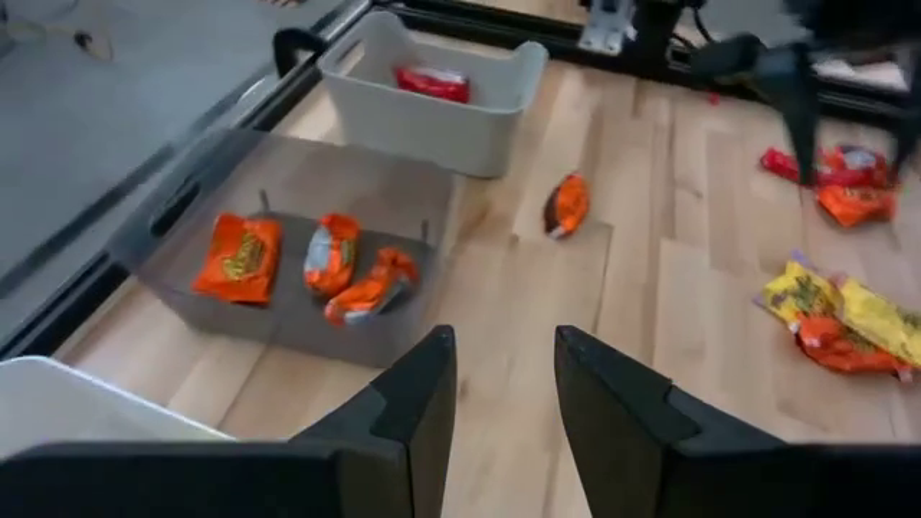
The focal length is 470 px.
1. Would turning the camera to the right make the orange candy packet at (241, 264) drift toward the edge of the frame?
yes
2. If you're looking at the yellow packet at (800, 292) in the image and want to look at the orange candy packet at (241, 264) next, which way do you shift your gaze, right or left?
left
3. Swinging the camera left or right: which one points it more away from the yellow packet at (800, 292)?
left
